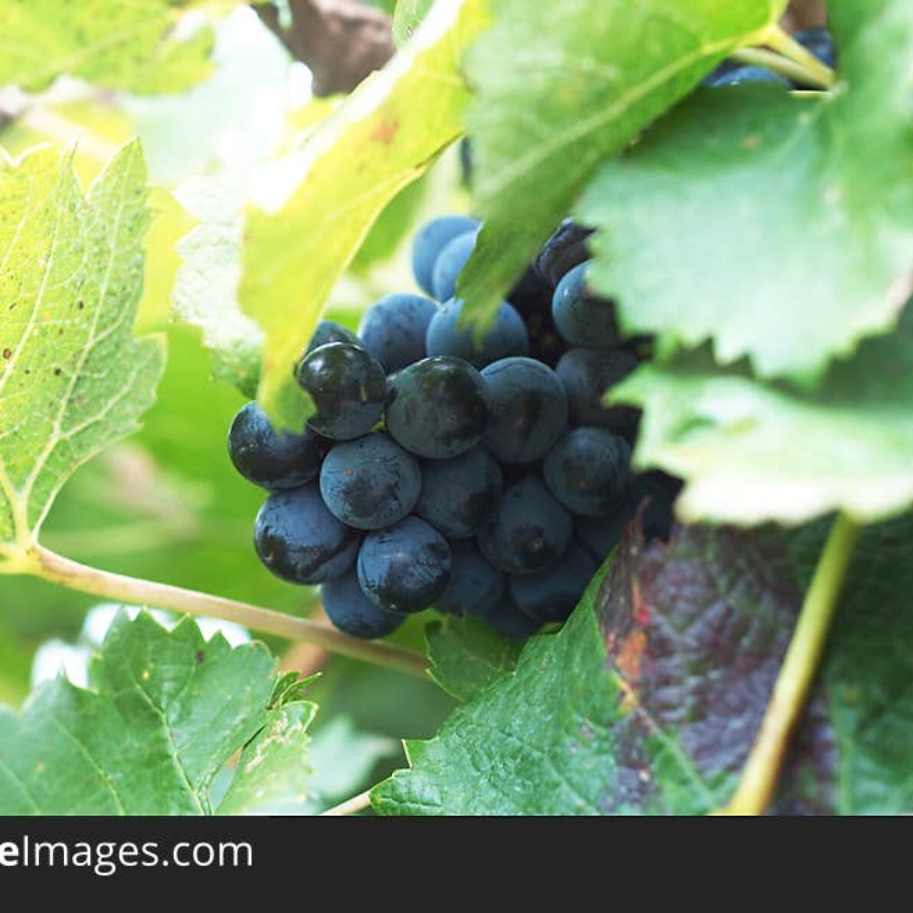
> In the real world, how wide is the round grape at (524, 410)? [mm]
I'd estimate 15 mm.
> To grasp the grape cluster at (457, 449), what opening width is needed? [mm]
60 mm wide.
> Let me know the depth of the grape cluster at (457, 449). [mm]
The depth is 260 mm.
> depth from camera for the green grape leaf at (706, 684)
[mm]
Maybe 223 mm.
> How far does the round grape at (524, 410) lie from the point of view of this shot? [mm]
Maybe 262 mm.
